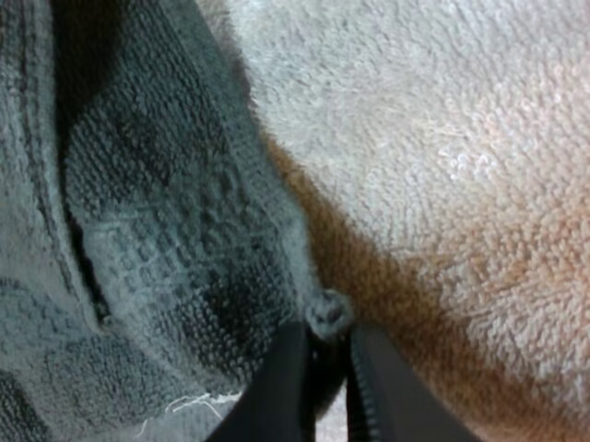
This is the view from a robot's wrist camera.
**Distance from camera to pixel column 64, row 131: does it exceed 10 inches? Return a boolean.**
false

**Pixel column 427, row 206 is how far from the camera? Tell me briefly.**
Depth: 5.1 inches.

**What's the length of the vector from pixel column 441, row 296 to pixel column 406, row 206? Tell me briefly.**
About 0.9 inches, straight-line.

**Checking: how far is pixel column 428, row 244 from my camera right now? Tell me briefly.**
Depth: 5.2 inches.

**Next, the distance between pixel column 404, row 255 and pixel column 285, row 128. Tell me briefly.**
1.7 inches or so.

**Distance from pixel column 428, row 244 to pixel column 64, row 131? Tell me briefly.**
About 3.8 inches, straight-line.

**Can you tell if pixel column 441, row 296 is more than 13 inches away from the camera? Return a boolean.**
false

